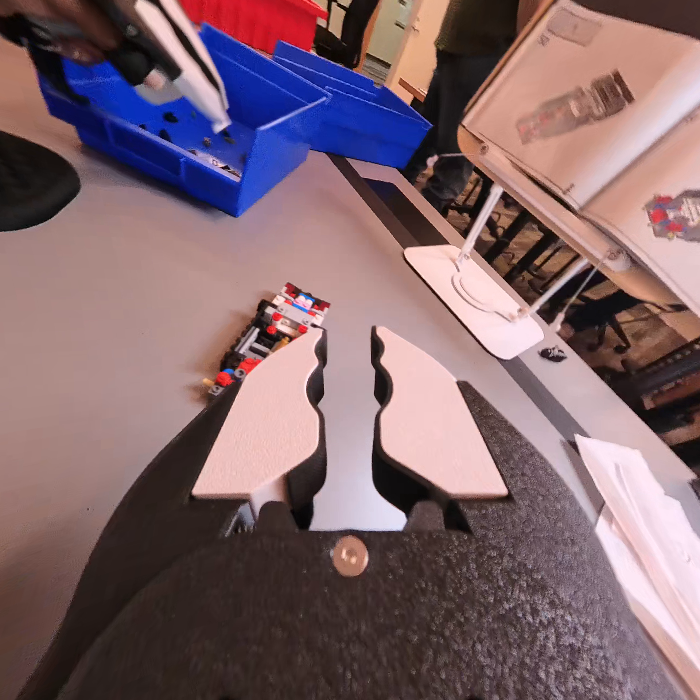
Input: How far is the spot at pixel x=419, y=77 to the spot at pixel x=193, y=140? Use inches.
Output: The vector from the spot at pixel x=419, y=77 to the spot at pixel x=193, y=140 has a length of 220.0 in.
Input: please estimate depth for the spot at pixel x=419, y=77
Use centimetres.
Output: In camera coordinates, the spot at pixel x=419, y=77 has a depth of 436.6 cm.
